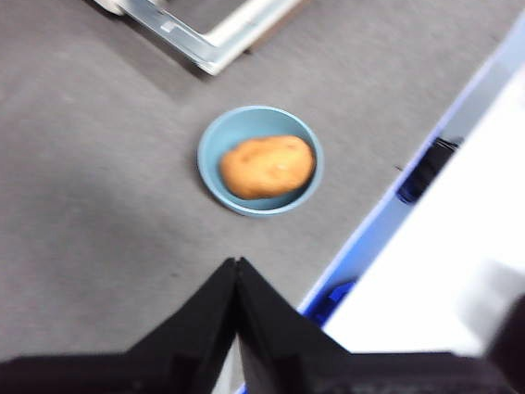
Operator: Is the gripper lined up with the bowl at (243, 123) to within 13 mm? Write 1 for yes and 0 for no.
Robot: 0
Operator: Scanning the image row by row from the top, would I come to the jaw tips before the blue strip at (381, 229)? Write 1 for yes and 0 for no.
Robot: 0.
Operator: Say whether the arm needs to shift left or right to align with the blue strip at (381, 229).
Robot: Right.
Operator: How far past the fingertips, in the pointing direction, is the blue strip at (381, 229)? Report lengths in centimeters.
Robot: 29.2 cm.
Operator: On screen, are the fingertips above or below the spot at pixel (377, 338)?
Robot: Above.
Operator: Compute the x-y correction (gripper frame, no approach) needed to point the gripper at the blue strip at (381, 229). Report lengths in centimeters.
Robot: Right 15.2 cm, down 12.5 cm.
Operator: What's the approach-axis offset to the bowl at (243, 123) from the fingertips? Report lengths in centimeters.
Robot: 33.7 cm.
